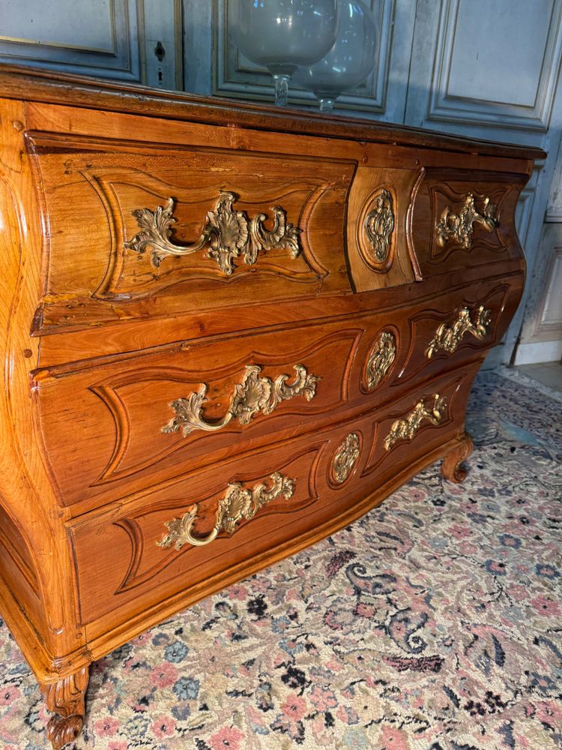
Check which of the carved foot located at (457, 459) and the acanthus leaf gilt ornament located at (215, 234) is farther from the camera.
A: the acanthus leaf gilt ornament B: the carved foot
B: the carved foot
Estimate the camera's range to the carved drawer panel located at (248, 389).
A: 3 ft B: 4 ft
B: 4 ft
The acanthus leaf gilt ornament located at (215, 234) — real length in feet? No need to be exact.
1 ft
Tell me the distance between the carved drawer panel located at (248, 389) and the acanthus leaf gilt ornament located at (215, 234). In feet, please. No need to be exact.
1 ft
Width of the carved foot located at (457, 459) greater than 0.52 ft?
A: No B: Yes
A: No
